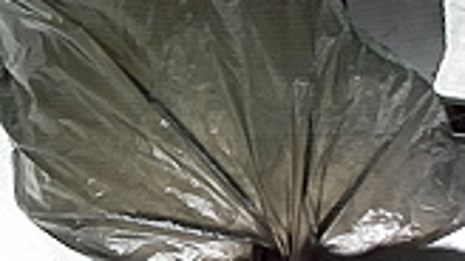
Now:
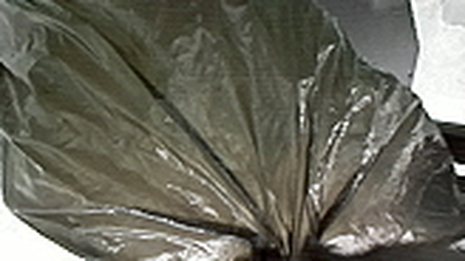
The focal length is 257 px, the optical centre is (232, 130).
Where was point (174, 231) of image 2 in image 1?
[174, 234]
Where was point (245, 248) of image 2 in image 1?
[245, 249]
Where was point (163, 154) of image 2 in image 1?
[160, 158]
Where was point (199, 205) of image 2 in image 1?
[198, 208]
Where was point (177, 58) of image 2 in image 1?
[169, 59]
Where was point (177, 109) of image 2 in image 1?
[171, 112]
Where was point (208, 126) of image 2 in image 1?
[203, 128]
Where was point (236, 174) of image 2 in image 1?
[233, 177]
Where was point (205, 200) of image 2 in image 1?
[204, 202]
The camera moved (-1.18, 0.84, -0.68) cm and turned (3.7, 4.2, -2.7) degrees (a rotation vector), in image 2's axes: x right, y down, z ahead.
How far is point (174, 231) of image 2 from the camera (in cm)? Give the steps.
In image 1: (174, 234)
Lens distortion: small
Without the rotation = (174, 234) rotated by (-3.7, -4.2, 2.7) degrees = (146, 253)
Disparity in x = 146 - 174 = -28 px
Pixels from centre = 146 - 232 = -86 px
Depth = (focal length · move right - pixels from centre · move ahead) / disparity = (257 · (-1.18) - (-86) · (-0.68)) / (-28) = (-303.26 - 58.48) / (-28) = -361.74 / (-28) = 12.9 cm
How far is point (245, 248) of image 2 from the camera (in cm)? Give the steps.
In image 1: (245, 249)
Lens distortion: small
Without the rotation = (245, 249) rotated by (-3.7, -4.2, 2.7) degrees = (220, 270)
Disparity in x = 220 - 245 = -25 px
Pixels from centre = 220 - 232 = -12 px
Depth = (focal length · move right - pixels from centre · move ahead) / disparity = (257 · (-1.18) - (-12) · (-0.68)) / (-25) = (-303.26 - 8.16) / (-25) = -311.42 / (-25) = 12.5 cm
